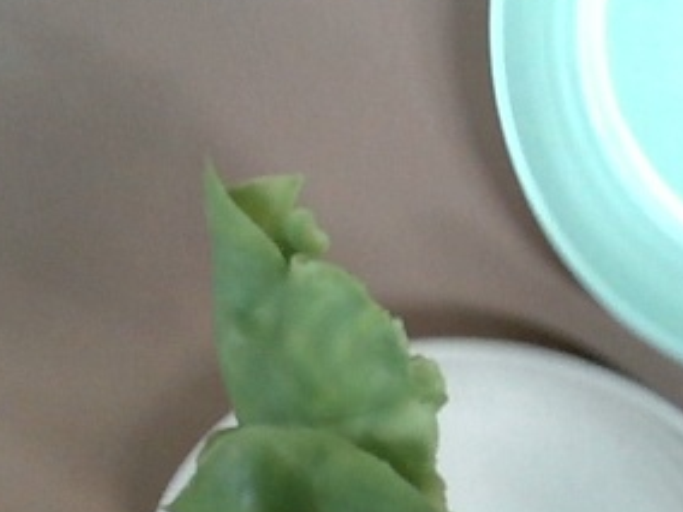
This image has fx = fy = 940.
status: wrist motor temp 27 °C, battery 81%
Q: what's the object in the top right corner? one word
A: Plate
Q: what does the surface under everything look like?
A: It's a plain, brownish surface with no obvious pattern.
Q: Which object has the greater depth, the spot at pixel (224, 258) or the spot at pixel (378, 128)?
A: The spot at pixel (378, 128)
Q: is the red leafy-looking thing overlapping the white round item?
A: There is a leafy-looking thing overlapping it, but it's green, not red.
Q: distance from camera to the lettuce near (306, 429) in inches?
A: Approximately 5.2 inches
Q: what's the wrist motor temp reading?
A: 27 °C
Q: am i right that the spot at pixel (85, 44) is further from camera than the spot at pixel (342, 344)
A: Yes
